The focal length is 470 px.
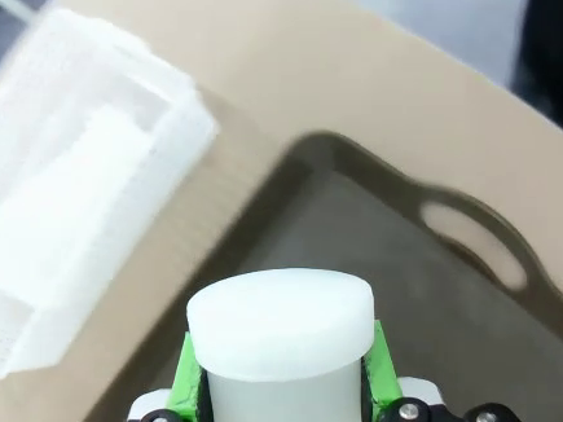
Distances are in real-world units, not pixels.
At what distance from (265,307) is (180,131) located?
0.24 meters

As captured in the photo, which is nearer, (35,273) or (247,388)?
(247,388)

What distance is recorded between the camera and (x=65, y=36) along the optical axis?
0.40m

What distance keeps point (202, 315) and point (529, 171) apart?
0.907 ft

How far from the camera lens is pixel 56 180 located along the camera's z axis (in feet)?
1.14

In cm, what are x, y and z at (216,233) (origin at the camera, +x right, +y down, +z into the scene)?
(-5.1, 1.8, 36.7)

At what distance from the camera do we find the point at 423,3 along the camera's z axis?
135.4 cm

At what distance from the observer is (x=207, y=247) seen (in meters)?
0.37

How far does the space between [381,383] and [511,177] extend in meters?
0.25

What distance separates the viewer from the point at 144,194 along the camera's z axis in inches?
14.05

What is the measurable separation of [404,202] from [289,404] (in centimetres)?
22.3

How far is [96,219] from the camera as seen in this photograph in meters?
0.33

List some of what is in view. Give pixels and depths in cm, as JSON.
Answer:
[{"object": "tray", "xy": [408, 277], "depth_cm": 30.8}]

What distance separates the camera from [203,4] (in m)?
0.44

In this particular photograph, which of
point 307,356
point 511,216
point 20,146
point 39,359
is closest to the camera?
point 307,356

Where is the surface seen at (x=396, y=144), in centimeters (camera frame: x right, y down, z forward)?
(8.5, -5.0, 34.1)

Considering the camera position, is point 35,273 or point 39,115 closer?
point 35,273

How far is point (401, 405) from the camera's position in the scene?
10.3cm
